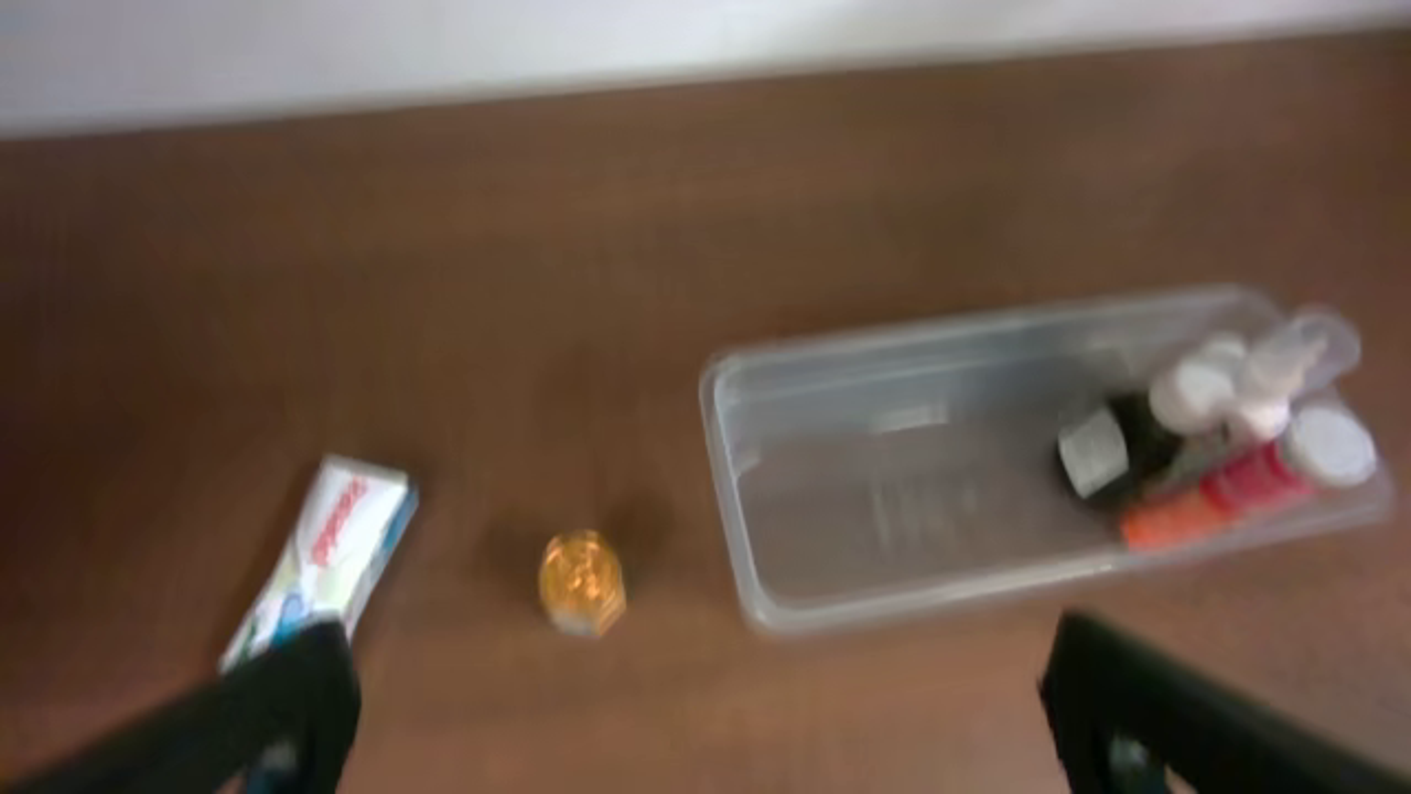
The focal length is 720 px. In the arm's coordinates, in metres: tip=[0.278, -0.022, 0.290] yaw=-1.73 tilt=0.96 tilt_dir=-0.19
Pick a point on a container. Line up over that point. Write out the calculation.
Container: at (898, 510)
Going straight down, the gripper lands at: (682, 755)
Error right in the picture ≈ 0.127 m
Error up in the picture ≈ 0.132 m
Picture right, in the arm's axes = (cos(yaw), sin(yaw)) = (cos(-1.73), sin(-1.73)) = (-0.159, -0.987)
Picture up, in the arm's axes = (-sin(yaw), cos(yaw)) = (0.987, -0.159)
Move = error right * picture right + error up * picture up = 0.127 * (-0.159, -0.987) + 0.132 * (0.987, -0.159) = (0.110, -0.146) m
New position = tip + move = (0.278, -0.022) + (0.110, -0.146) = (0.388, -0.168) m
Length of the move = sqrt(0.110^2 + (-0.146)^2) = 0.183 m
Lined up to begin with (within 0.02 m)? 0.183 >= 0.02, so no
